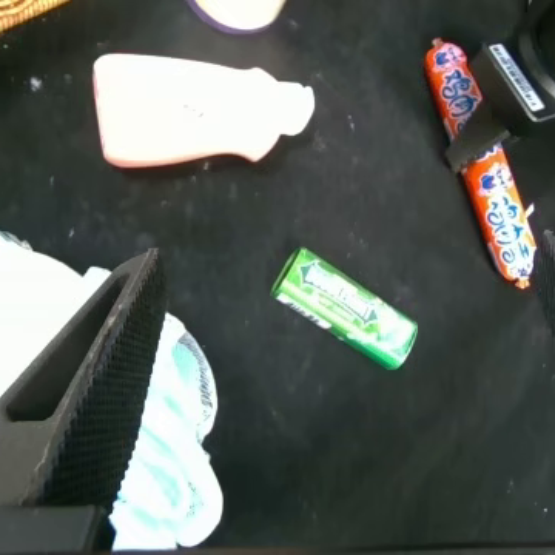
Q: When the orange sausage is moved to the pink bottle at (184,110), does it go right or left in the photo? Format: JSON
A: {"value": "left"}
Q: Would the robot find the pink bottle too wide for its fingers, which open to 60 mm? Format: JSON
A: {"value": false}
